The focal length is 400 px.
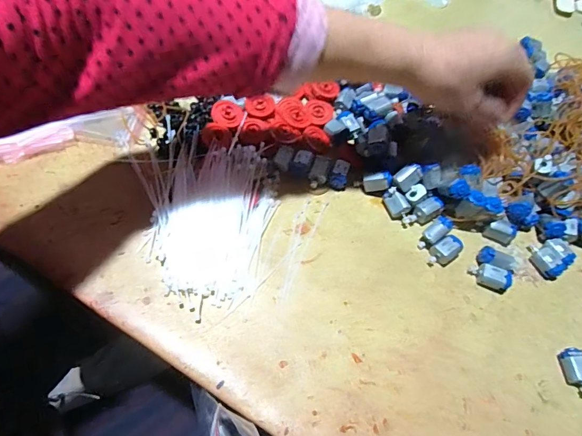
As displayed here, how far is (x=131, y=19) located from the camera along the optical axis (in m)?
0.221

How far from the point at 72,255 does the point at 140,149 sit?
125 millimetres

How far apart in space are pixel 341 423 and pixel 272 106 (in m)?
0.309

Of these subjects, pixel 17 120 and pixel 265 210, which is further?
pixel 265 210

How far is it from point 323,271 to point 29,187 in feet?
0.927

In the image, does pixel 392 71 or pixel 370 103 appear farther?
pixel 370 103

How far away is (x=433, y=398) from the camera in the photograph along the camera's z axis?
324 mm

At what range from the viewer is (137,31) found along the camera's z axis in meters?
0.225

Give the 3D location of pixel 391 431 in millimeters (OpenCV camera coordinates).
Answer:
(76, 162, 306)

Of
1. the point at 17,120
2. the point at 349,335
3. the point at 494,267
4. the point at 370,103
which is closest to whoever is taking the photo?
the point at 17,120

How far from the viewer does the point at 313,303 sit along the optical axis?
347mm

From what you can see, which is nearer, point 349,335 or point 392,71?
point 392,71

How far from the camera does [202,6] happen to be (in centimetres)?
23.6

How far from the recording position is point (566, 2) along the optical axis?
62.9 cm

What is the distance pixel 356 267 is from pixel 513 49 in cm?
21.7

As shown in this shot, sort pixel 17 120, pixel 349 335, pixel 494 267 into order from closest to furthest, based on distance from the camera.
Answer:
pixel 17 120
pixel 349 335
pixel 494 267

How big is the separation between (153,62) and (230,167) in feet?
0.498

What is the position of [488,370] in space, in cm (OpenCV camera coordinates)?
(16.5, 12.8, 34.3)

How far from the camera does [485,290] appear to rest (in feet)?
1.248

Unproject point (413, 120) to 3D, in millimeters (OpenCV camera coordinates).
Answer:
(126, -101, 420)

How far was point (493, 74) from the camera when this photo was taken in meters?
0.318

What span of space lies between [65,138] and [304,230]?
0.253m

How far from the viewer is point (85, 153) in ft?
1.257
